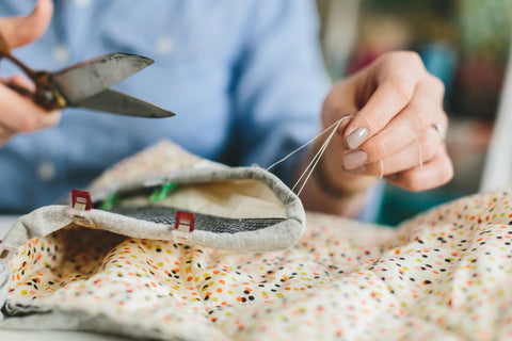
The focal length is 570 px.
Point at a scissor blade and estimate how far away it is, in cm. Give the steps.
Position in the image: (96, 75)
Edges: (58, 88), (147, 58)
Span in the image = √((147 - 58)² + (88 - 58)²) = 94 px
True span ≈ 6.3 cm
Distance = focal length · true span / span in the image = 570 · 6.3 / 94 = 38.2 cm
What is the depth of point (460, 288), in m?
0.309
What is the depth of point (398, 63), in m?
0.401
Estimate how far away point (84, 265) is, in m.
0.378
